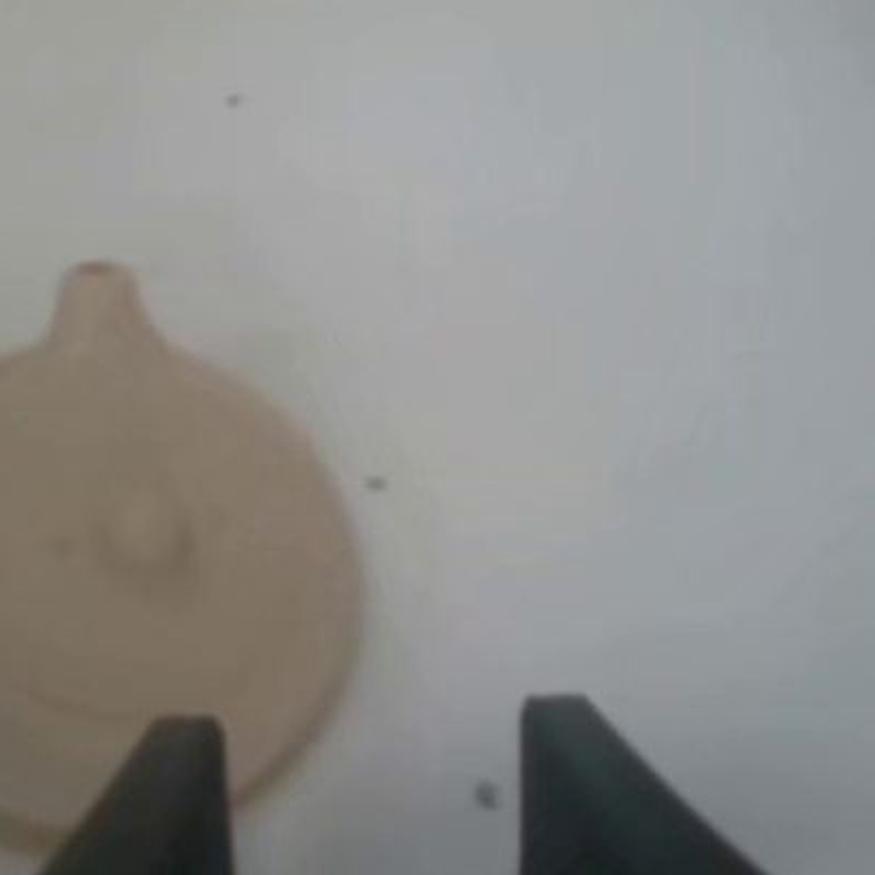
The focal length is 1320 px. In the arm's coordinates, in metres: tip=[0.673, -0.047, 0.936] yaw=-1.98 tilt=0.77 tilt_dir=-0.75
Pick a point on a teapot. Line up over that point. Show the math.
Teapot: pixel (109, 560)
Where the gripper would land: (48, 821)
Error right in the picture: about 0.010 m
Error up in the picture: about 0.053 m
Picture right, in the arm's axes = (cos(yaw), sin(yaw)) = (cos(-1.98), sin(-1.98)) = (-0.398, -0.917)
Picture up, in the arm's axes = (-sin(yaw), cos(yaw)) = (0.917, -0.398)
Move = error right * picture right + error up * picture up = 0.010 * (-0.398, -0.917) + 0.053 * (0.917, -0.398) = (0.045, -0.030) m
New position = tip + move = (0.673, -0.047) + (0.045, -0.030) = (0.718, -0.077) m
Length of the move = sqrt(0.045^2 + (-0.030)^2) = 0.054 m
Lined up before moving (within 0.02 m)? 0.054 >= 0.02, so no
